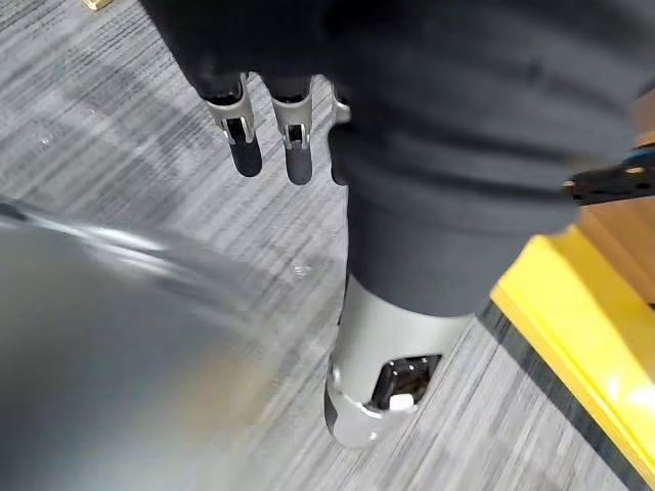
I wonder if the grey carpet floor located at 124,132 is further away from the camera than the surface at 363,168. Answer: Yes.
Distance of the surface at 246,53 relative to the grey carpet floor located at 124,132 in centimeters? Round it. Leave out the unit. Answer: 51
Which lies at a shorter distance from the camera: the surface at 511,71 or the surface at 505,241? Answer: surface at 511,71
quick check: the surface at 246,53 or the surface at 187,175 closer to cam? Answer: surface at 246,53
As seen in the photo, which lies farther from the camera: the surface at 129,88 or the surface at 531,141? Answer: surface at 129,88
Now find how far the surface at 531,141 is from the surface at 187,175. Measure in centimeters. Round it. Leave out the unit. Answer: 52
